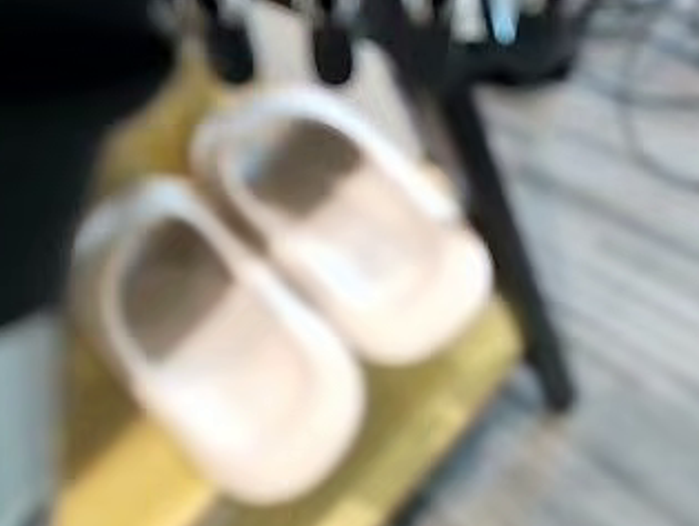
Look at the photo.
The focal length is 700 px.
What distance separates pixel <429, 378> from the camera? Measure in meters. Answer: 0.610 m
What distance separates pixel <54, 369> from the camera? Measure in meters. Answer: 0.107 m
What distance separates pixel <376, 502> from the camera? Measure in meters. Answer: 0.578 m
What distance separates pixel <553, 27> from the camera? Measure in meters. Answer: 0.143 m
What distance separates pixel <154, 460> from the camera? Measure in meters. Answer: 0.398 m
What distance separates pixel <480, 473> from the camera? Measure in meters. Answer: 0.667 m
